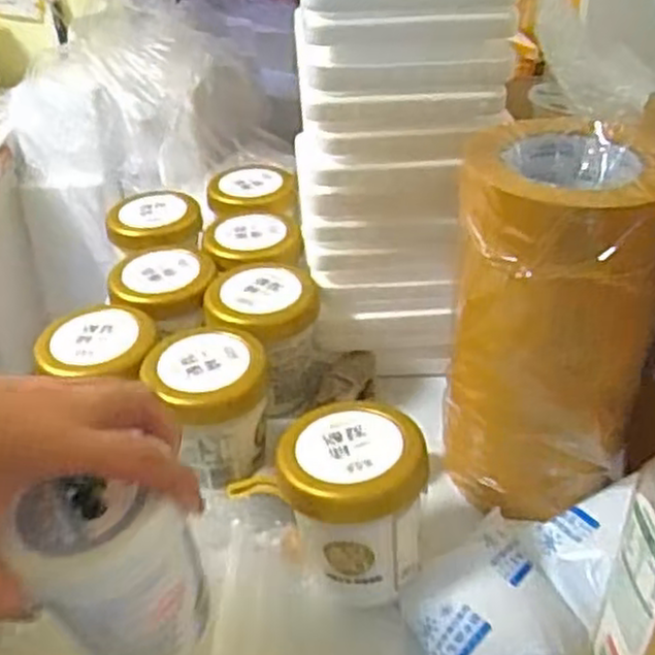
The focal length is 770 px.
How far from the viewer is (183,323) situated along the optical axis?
598 mm

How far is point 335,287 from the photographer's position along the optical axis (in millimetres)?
629

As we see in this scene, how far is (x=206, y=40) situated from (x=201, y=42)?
1.2 cm

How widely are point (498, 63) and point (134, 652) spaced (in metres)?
0.425

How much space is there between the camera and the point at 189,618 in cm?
40.3

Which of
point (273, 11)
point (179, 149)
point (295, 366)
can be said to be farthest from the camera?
point (273, 11)

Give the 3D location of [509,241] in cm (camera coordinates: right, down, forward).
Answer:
(10.3, -4.9, 43.8)

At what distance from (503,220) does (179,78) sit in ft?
3.456

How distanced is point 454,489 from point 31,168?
41.73 inches

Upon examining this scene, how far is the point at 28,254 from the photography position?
1.417m

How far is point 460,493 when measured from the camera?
1.874ft

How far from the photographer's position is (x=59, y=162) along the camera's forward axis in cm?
133.8

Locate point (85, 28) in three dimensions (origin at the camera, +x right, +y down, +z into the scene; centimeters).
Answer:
(-41.9, -51.7, 129.8)

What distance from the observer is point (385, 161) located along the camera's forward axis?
561 millimetres

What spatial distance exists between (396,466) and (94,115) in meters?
1.093

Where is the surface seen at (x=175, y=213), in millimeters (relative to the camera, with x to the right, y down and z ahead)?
(-144, -109, 724)

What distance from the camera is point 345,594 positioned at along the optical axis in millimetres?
501

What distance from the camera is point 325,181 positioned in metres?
0.565

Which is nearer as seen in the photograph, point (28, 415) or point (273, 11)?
point (28, 415)

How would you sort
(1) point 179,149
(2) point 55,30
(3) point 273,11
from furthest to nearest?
1. (3) point 273,11
2. (2) point 55,30
3. (1) point 179,149

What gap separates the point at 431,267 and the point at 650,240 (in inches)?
8.68

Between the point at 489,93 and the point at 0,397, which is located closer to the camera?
the point at 0,397

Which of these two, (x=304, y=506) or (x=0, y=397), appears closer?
(x=0, y=397)
